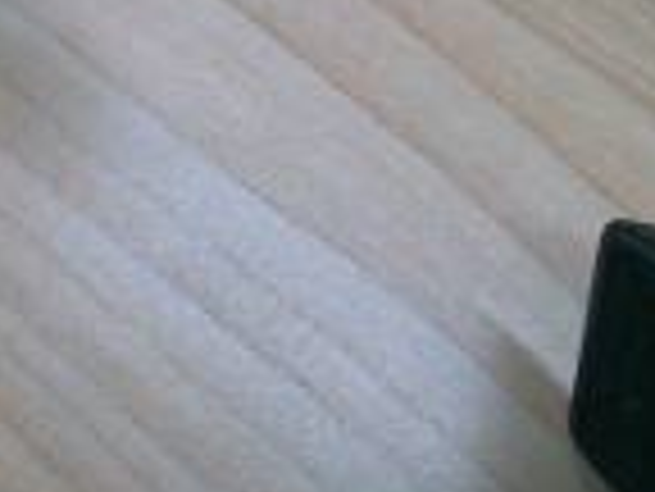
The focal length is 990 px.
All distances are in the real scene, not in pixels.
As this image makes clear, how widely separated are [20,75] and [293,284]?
4.1cm

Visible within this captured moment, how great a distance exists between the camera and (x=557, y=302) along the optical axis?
0.385 ft

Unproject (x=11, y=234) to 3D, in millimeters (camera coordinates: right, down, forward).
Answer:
(-35, -1, 106)

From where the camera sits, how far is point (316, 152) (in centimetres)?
11.9

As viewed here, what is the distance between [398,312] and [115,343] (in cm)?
3.1

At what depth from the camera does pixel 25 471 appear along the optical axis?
0.095m

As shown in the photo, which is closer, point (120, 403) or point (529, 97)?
point (120, 403)

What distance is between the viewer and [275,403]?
0.344 ft

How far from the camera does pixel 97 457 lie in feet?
0.321

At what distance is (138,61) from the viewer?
0.120 m

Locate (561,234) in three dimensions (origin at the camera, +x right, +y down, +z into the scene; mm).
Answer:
(25, -1, 121)

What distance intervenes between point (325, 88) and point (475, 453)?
45 mm

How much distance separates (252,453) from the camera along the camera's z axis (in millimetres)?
102

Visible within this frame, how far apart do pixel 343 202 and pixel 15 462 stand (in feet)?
0.154

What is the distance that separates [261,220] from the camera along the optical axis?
0.373ft

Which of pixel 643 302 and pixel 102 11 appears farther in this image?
pixel 102 11

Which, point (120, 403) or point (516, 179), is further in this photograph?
point (516, 179)

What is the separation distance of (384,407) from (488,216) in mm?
27

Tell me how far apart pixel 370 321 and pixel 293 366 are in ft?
0.034

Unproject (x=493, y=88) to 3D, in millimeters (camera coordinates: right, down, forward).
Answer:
(19, -19, 129)

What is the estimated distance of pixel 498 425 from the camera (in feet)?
0.359
